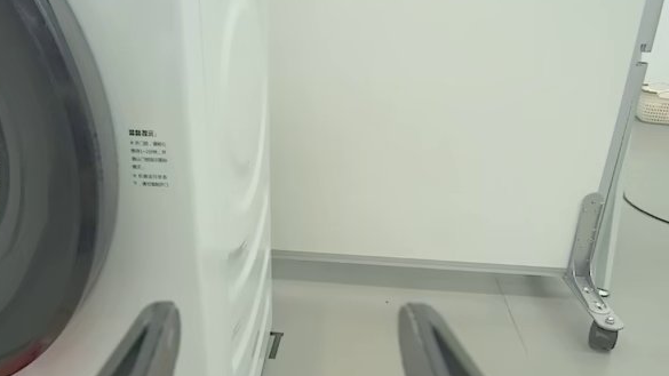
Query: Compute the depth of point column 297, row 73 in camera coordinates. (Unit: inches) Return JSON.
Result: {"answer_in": 36.1}
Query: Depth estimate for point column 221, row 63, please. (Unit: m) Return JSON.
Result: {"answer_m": 0.494}
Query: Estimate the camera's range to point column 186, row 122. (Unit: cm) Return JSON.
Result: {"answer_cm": 41.7}
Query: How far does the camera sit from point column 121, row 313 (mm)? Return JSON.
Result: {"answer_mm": 471}
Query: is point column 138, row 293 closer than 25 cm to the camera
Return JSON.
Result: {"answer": false}
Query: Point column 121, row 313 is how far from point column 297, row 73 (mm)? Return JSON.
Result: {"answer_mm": 545}
